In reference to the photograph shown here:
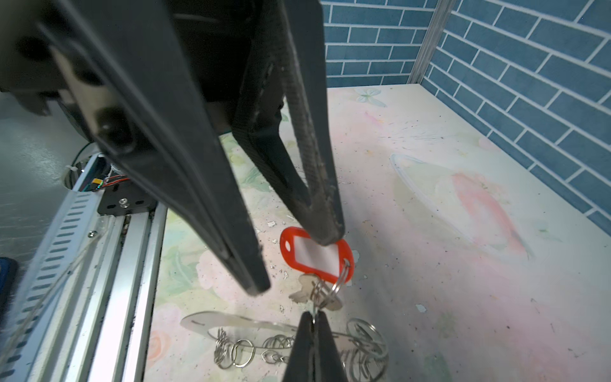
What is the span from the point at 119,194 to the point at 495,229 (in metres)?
0.605

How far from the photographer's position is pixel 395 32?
2.087 feet

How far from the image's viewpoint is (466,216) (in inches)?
14.69

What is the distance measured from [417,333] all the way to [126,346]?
1.052 ft

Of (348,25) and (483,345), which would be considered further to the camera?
(348,25)

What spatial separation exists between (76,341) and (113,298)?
0.138ft

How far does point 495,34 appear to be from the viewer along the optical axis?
0.517m

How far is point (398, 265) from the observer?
11.97 inches

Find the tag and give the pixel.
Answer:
[289, 259]

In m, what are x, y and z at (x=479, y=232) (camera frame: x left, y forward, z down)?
(-0.281, 0.353, 0.053)

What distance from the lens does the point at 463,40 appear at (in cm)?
58.7

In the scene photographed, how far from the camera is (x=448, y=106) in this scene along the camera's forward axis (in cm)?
65.9

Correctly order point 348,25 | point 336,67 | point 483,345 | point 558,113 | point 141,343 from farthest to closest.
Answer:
point 336,67 → point 348,25 → point 558,113 → point 483,345 → point 141,343

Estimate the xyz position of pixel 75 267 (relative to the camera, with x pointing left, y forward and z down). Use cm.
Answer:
(28.6, 26.3, 7.9)

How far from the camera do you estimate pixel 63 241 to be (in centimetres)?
28.2

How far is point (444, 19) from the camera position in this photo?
621 millimetres

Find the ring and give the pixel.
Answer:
(235, 361)

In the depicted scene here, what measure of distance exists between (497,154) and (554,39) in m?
0.218

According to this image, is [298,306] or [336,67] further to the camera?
[336,67]
